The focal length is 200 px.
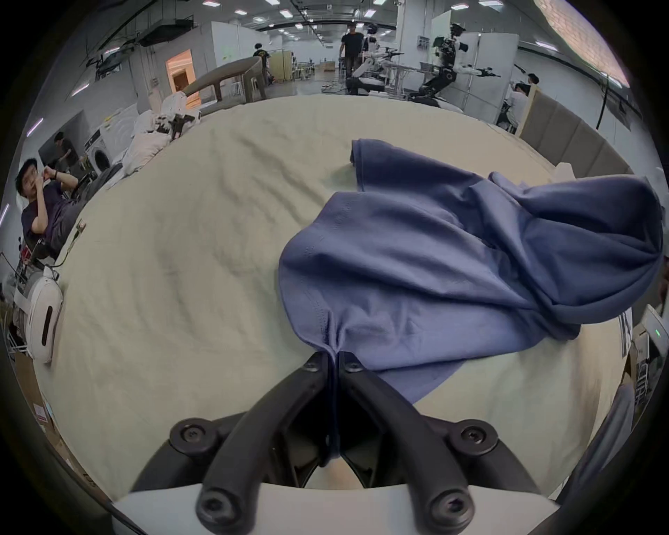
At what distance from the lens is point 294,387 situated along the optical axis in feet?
0.236

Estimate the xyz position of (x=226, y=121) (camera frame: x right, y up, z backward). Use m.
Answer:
(-0.300, 0.407, -0.392)

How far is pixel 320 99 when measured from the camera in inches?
18.81

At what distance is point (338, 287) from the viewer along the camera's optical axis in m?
0.139

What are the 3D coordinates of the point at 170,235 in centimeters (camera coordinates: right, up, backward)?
(-16.9, 3.3, -15.5)

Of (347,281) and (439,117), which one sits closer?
(347,281)

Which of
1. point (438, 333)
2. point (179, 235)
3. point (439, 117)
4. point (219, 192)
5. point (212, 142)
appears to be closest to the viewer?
point (438, 333)

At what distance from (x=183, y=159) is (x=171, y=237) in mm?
239

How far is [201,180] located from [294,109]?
0.346 metres

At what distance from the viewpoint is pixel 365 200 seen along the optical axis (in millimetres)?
156

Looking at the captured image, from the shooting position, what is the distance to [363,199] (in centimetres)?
15.6

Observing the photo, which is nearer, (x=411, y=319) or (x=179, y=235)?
(x=411, y=319)

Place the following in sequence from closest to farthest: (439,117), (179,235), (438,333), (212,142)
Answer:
(438,333)
(179,235)
(212,142)
(439,117)

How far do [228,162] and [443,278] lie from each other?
0.297 m

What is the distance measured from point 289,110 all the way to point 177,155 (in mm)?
292

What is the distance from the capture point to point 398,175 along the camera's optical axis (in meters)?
0.187

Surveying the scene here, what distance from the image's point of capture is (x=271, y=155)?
0.749 feet

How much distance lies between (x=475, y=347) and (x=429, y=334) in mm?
44

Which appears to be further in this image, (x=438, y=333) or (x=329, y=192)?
(x=329, y=192)

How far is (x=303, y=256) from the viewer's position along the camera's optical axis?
13.7 centimetres

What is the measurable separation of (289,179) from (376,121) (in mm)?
278

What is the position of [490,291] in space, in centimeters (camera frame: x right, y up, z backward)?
(13.1, -1.9, -13.2)

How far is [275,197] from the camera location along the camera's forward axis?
17.8cm
